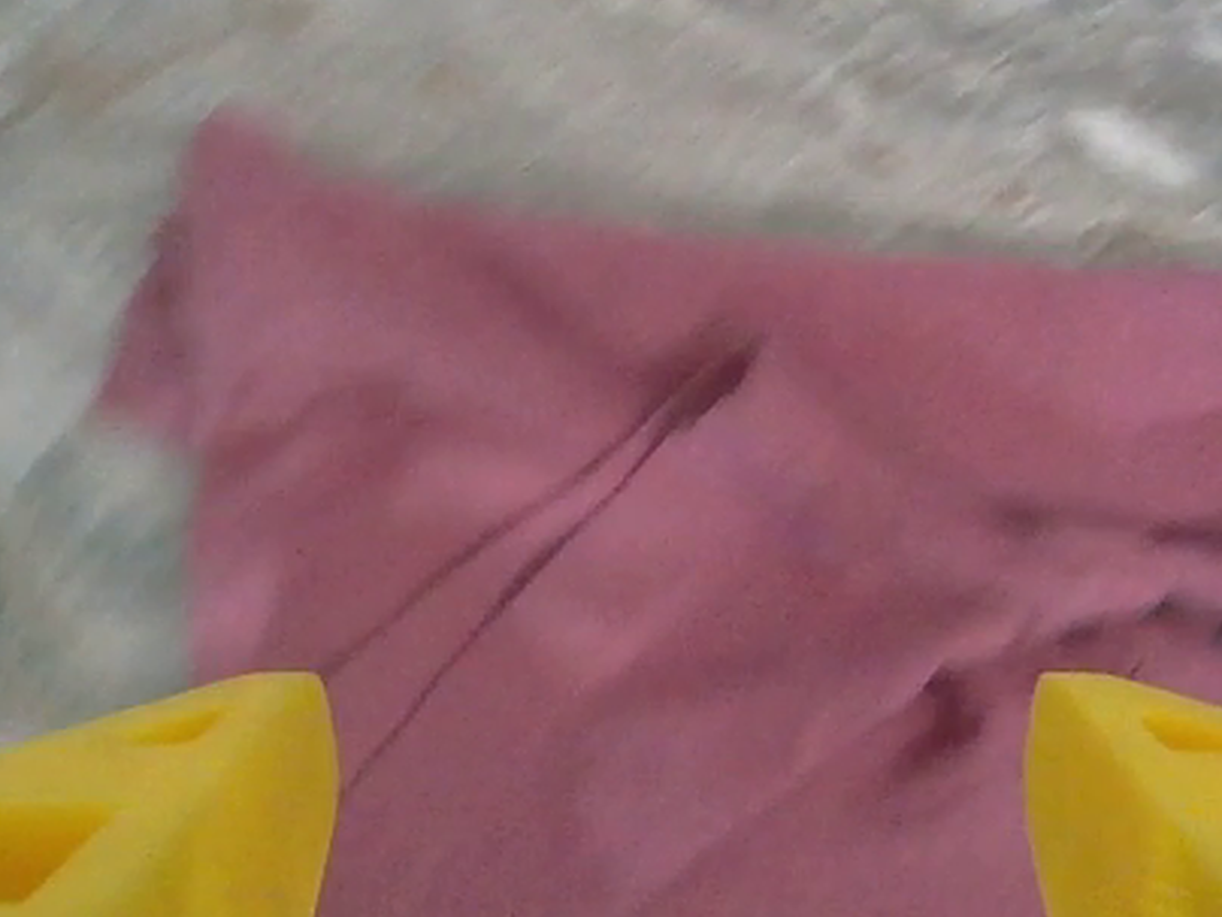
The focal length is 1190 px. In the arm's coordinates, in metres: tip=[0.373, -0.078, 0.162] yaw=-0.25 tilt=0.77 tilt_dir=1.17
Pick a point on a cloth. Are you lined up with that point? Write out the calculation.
Cloth: at (679, 552)
Where the gripper would land if lowered straight down: (573, 709)
Gap right in the image ≈ 0.020 m
Gap up in the image ≈ 0.029 m
Image right, in the arm's axes = (cos(yaw), sin(yaw)) = (cos(-0.25), sin(-0.25)) = (0.969, -0.247)
Image up, in the arm's axes = (-sin(yaw), cos(yaw)) = (0.247, 0.969)
Move = gap right * image right + gap up * image up = 0.020 * (0.969, -0.247) + 0.029 * (0.247, 0.969) = (0.027, 0.023) m
New position = tip + move = (0.373, -0.078) + (0.027, 0.023) = (0.400, -0.055) m
Length of the move = sqrt(0.027^2 + 0.023^2) = 0.035 m
Lined up (within 0.02 m)? 0.035 >= 0.02, so no
